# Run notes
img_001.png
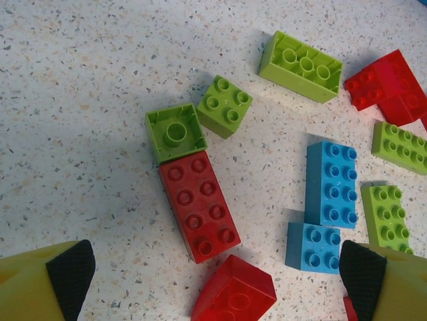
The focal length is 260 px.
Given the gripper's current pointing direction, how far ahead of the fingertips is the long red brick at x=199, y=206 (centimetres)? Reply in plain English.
Looks like 6.4 centimetres.
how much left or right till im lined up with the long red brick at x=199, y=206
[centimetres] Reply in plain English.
Around 1.1 centimetres to the left.
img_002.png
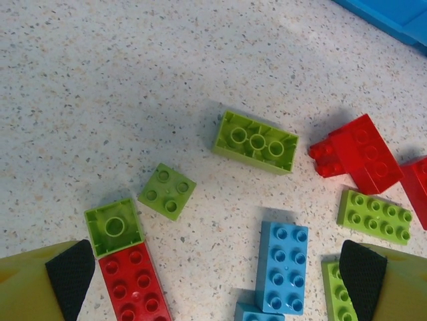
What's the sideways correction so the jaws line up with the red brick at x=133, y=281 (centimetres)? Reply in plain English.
5.6 centimetres to the left, roughly.
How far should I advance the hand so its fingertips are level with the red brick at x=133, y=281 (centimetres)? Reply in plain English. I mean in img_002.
Approximately 4.9 centimetres.
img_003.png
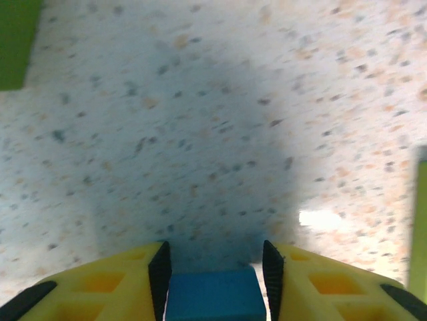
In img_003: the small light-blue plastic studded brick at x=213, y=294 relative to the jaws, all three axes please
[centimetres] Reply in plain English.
To get to the small light-blue plastic studded brick at x=213, y=294: 0.1 centimetres to the left, 0.7 centimetres down and 1.0 centimetres back.
